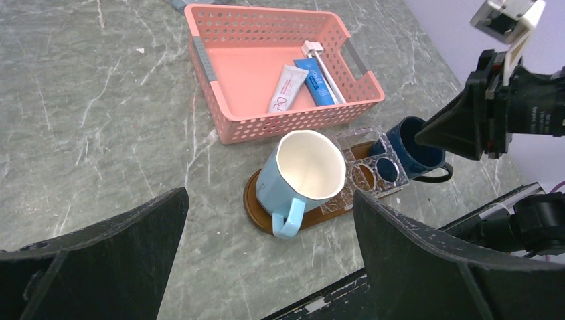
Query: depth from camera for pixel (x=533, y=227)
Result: ~0.448 metres.
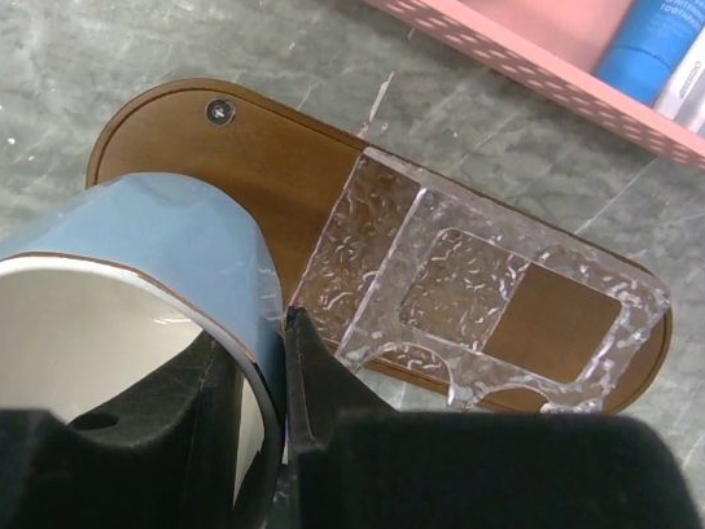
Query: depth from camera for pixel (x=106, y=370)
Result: ~0.153 metres.
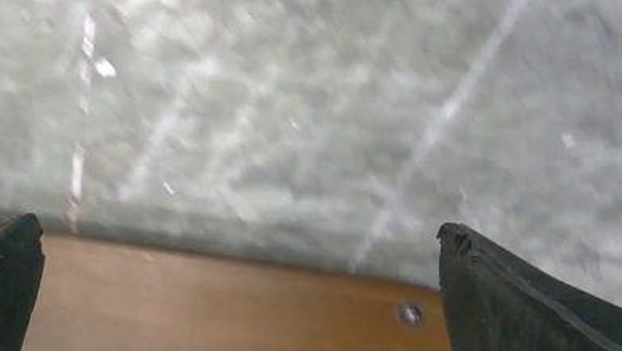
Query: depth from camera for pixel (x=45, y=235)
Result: ~0.290 metres.
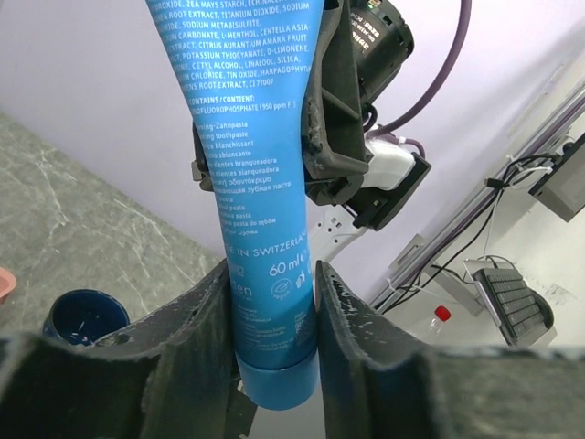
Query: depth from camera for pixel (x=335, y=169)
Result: ~0.137 metres.
